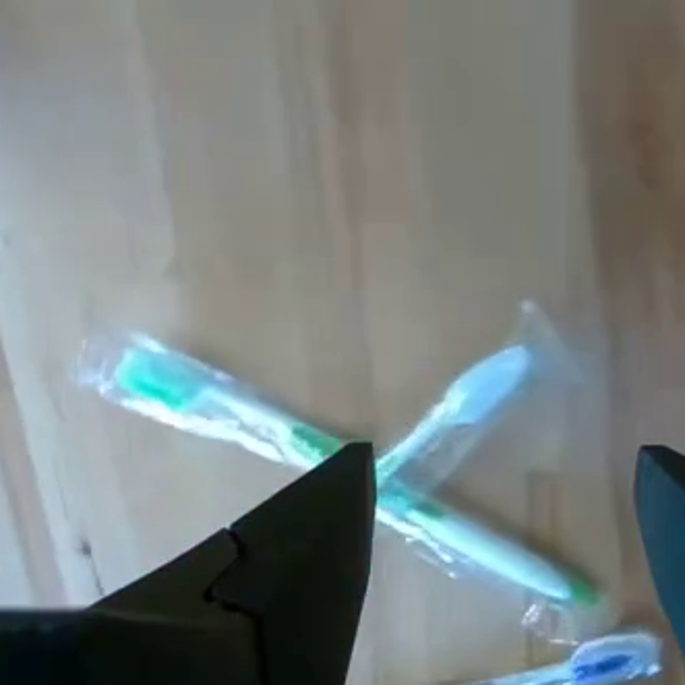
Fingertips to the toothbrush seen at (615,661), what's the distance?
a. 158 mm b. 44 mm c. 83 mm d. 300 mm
a.
